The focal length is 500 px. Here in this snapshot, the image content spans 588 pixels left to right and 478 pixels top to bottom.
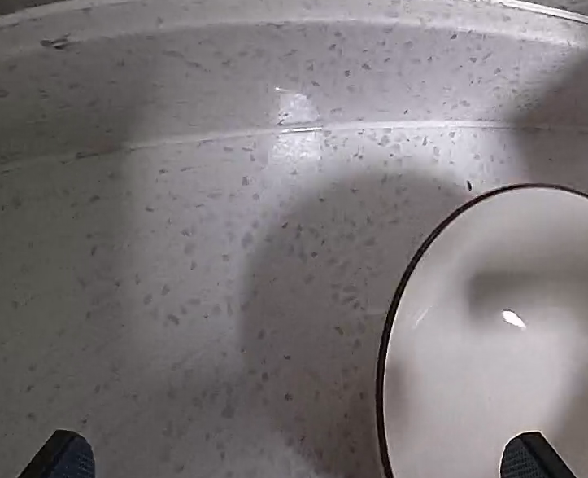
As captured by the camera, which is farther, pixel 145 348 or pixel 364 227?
pixel 364 227

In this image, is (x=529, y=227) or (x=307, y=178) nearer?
(x=529, y=227)

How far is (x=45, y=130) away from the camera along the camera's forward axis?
14.9cm

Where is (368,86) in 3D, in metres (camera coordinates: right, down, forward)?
(0.026, -0.055, 0.174)

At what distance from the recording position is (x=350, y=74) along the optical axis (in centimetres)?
16.6

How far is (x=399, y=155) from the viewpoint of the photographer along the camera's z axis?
0.629ft

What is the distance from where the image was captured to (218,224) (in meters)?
0.168

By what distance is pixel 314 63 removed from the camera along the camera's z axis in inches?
6.18

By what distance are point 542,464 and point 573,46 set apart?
0.159 m

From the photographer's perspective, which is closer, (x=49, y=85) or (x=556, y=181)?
(x=49, y=85)

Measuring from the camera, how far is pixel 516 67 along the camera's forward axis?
0.176m

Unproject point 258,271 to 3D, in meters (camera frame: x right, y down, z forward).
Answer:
(-0.012, 0.011, 0.165)

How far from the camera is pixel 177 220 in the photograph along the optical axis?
0.546 feet

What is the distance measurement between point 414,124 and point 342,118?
0.032 metres

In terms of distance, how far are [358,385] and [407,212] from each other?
66 millimetres

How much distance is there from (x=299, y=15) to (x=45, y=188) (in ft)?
0.336

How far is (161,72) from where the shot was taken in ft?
0.469

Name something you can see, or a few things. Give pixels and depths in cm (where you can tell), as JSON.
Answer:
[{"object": "white speckled stone counter", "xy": [167, 342], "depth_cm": 15.2}, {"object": "white bowl", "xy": [517, 366]}]
